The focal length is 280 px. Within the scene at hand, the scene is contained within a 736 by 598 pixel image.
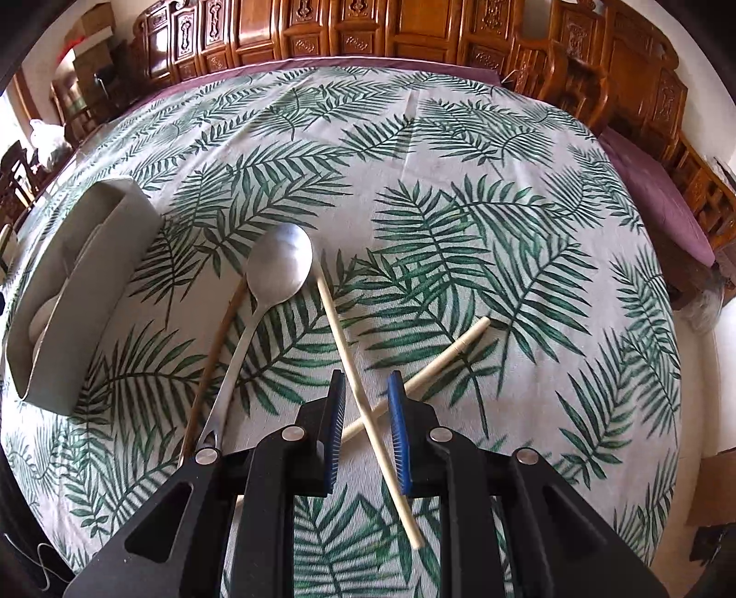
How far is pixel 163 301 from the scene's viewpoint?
16.5 centimetres

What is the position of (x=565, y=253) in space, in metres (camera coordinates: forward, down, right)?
(0.177, -0.044, 0.154)

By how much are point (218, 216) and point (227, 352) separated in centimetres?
11.8

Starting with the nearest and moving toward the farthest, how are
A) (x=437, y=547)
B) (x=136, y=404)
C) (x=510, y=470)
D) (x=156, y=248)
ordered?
(x=510, y=470) < (x=437, y=547) < (x=136, y=404) < (x=156, y=248)

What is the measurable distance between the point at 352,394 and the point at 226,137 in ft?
1.05

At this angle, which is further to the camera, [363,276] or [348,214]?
[348,214]

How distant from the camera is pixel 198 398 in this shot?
0.14m

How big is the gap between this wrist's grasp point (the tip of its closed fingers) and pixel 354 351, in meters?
0.03

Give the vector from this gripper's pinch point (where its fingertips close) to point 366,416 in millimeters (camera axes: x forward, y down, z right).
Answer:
(0, 14, -1)

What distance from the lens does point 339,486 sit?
0.390 feet

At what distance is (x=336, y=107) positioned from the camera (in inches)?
10.84

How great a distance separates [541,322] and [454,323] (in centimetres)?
6.0

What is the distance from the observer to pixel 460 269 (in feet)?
0.56

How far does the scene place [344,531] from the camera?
4.24 inches

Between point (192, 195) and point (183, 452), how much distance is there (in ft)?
0.72

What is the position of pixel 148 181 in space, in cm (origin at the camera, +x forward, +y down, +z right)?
(23.8, -15.6, -26.2)

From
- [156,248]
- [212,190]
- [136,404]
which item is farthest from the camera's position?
[212,190]

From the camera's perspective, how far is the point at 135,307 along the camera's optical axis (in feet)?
0.54

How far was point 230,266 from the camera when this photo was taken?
176mm

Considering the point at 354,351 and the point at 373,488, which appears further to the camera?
the point at 354,351

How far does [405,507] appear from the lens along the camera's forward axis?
10.9cm

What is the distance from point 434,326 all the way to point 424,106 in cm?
29.4

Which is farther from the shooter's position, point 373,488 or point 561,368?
point 561,368

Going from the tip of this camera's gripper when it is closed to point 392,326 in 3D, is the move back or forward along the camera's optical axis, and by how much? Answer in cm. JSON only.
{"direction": "forward", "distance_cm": 2.6}

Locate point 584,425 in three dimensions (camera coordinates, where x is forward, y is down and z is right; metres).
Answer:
(0.124, 0.070, 0.133)

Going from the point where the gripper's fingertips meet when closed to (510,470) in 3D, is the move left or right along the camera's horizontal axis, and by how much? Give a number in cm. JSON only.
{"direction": "right", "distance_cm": 4.1}

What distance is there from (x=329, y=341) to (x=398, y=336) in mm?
37
